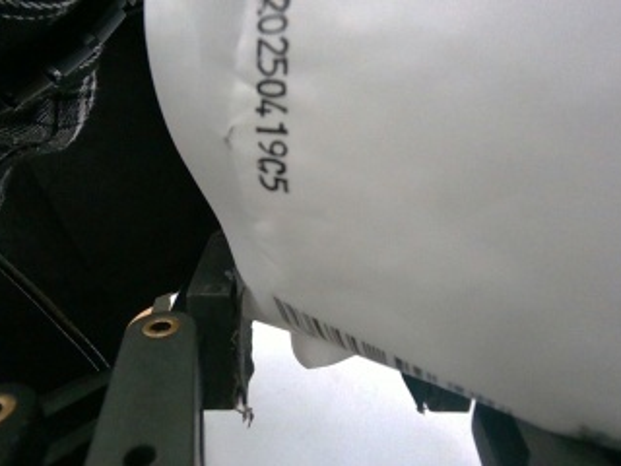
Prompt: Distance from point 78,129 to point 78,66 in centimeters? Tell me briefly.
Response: Measured in 3D, the distance from point 78,66 to point 78,129 is 3.5 cm.

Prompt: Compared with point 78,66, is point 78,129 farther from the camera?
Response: Yep

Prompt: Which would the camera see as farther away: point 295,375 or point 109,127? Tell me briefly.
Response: Of point 295,375 and point 109,127, the one with the larger depth is point 109,127.

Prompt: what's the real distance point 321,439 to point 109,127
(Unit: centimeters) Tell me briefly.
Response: Point 321,439 and point 109,127 are 86.2 cm apart.

